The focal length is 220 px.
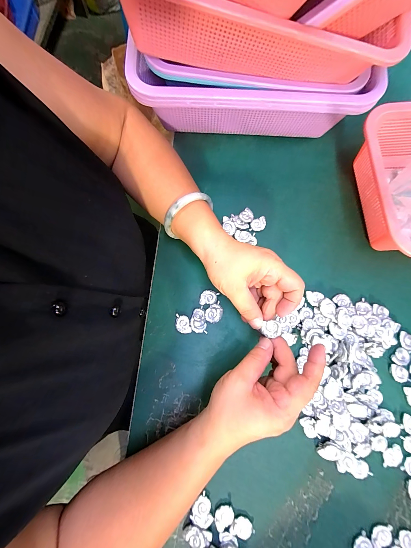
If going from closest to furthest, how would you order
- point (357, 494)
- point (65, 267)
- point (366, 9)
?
1. point (65, 267)
2. point (366, 9)
3. point (357, 494)

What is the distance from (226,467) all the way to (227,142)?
438 millimetres

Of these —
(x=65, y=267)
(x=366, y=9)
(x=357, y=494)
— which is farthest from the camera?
(x=357, y=494)

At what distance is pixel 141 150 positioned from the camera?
0.26 m

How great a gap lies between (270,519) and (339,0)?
20.15 inches

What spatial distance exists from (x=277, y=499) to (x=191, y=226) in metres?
0.32

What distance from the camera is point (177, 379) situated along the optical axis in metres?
0.28

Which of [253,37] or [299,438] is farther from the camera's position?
[299,438]

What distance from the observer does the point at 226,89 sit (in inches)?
9.86

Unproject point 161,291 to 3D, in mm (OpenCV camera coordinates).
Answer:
(-59, 23, 301)

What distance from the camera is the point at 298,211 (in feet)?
1.06

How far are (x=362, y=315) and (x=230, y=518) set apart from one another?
0.916 feet

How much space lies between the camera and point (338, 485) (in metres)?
0.27

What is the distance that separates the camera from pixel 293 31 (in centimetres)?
18.9

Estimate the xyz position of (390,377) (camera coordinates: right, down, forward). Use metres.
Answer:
(0.231, 0.129, 0.288)

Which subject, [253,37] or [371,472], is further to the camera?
[371,472]

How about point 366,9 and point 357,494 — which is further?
point 357,494

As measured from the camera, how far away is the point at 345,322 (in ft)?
0.94

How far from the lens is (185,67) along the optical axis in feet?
0.82

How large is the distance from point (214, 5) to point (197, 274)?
253 millimetres

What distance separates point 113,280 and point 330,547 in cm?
37.2

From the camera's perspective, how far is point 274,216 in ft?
1.05

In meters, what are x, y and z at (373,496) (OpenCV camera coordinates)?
(0.190, 0.251, 0.265)
